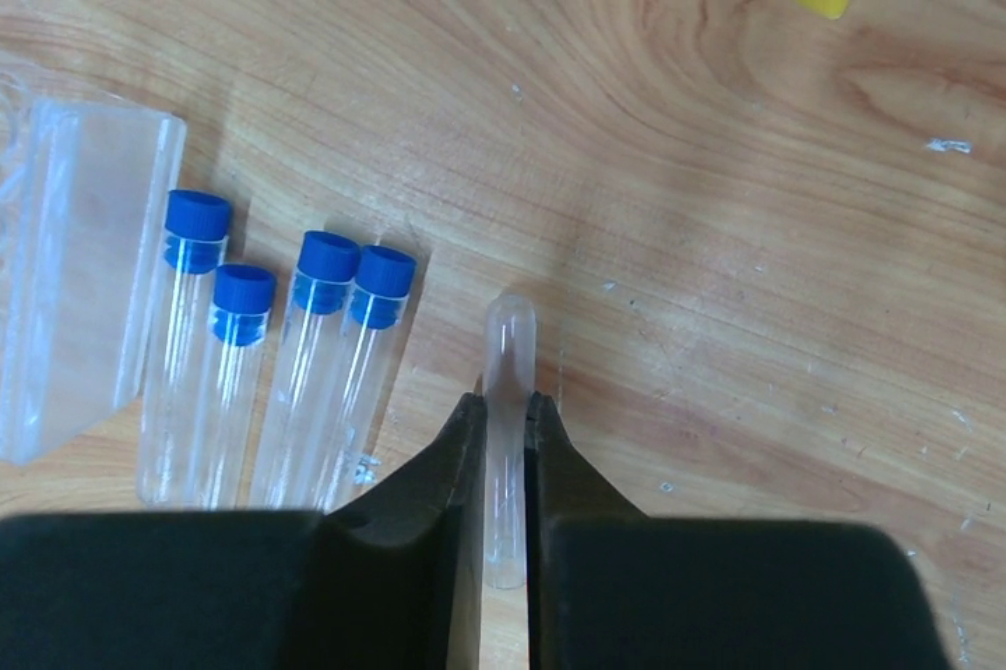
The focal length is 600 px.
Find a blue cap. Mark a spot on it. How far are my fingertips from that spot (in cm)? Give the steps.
Where the fingertips would meet: pixel (511, 410), depth ≈ 14.9 cm
Blue cap: pixel (197, 210), depth ≈ 13.2 cm
Forward = object depth - fingertip depth = 13.2 - 14.9 = -1.7 cm
Right of the fingertips ≈ -6.9 cm
Down from the fingertips ≈ -4.6 cm
Total distance = √(forward² + right² + down²) = √((-1.7)² + (-6.9)² + (-4.6)²) = 8.5 cm
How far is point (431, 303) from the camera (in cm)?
14.7
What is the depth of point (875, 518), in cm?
15.8
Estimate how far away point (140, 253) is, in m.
0.14
